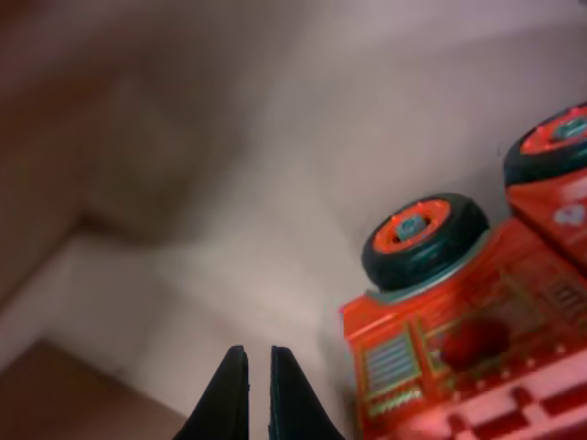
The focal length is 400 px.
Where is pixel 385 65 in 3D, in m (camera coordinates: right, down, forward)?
(0.027, -0.045, 0.118)

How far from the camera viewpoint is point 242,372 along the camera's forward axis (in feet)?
0.254

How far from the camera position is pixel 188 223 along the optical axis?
14.2 cm

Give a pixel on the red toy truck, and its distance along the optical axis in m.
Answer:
(509, 330), 0.075 m

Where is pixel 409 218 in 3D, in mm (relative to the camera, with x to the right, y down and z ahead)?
(33, -1, 118)

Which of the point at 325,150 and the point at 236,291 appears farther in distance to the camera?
the point at 236,291

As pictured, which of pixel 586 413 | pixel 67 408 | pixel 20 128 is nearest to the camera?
pixel 586 413

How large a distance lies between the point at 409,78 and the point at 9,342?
7.59 inches

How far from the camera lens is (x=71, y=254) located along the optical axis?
0.155 meters

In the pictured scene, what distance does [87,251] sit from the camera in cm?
15.3

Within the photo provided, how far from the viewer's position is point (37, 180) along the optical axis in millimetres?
146

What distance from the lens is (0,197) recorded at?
147 mm

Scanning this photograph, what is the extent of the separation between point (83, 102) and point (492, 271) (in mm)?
136

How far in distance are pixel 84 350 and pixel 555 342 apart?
17.3 centimetres

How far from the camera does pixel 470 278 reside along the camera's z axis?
0.293 feet

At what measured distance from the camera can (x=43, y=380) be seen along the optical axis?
0.561 feet

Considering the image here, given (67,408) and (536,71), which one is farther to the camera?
(67,408)

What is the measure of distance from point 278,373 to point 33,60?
13.3 cm
